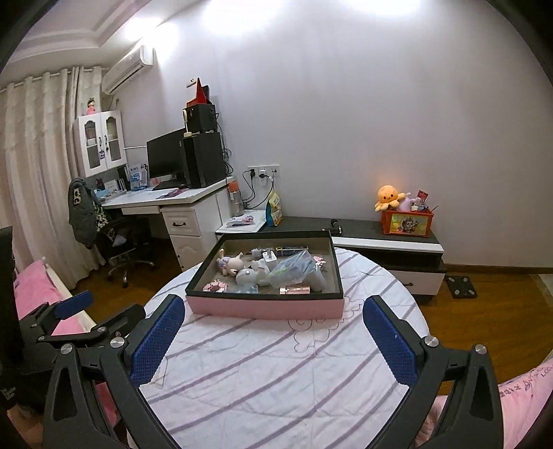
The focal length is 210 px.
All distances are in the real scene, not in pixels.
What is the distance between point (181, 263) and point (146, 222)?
760mm

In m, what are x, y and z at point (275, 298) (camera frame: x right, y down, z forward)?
(0.005, 0.099, 0.334)

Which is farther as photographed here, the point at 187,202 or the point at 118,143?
the point at 118,143

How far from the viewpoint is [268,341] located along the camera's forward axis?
31.3 cm

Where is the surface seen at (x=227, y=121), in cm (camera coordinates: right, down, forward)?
(-34.1, -87.2, 142.3)

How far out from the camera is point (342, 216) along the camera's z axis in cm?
146.5

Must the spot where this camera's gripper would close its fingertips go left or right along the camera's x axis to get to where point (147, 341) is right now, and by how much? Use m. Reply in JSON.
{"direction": "left", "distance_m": 0.053}

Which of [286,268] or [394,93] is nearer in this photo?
[286,268]

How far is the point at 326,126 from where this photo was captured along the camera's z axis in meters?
1.228

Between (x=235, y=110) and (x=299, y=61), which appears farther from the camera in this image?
(x=235, y=110)

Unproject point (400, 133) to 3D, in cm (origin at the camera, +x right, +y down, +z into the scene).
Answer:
(82.2, -66.6, 107.4)

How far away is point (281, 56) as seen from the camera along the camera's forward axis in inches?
42.14

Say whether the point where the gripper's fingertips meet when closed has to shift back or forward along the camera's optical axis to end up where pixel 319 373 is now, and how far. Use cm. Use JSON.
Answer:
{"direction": "forward", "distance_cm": 11.9}

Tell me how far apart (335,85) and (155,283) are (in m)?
2.060

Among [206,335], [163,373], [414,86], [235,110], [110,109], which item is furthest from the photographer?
[110,109]

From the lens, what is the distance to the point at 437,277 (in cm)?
100.4

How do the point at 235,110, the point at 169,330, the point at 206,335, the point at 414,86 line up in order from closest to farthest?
the point at 169,330
the point at 206,335
the point at 414,86
the point at 235,110

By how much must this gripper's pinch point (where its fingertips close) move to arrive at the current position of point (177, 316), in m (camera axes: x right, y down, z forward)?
(-0.051, 0.005, -0.031)

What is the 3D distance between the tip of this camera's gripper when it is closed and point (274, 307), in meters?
0.227

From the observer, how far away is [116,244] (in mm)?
1486

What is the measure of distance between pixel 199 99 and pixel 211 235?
3.130ft

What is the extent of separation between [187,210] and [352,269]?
1.063 meters

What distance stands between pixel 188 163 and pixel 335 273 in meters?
1.263

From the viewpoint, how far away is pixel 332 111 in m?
1.167

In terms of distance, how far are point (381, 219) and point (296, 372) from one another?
136.3 centimetres

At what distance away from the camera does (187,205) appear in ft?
3.971

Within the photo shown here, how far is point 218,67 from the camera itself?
48.35 inches
